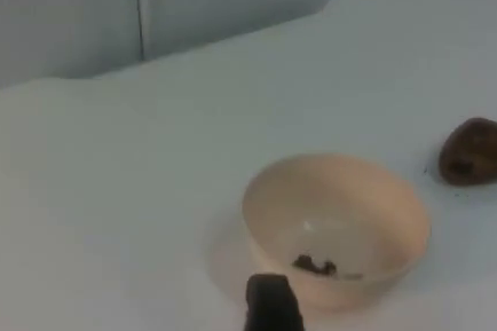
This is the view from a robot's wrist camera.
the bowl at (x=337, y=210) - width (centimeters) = 14.2
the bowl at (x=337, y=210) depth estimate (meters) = 0.626
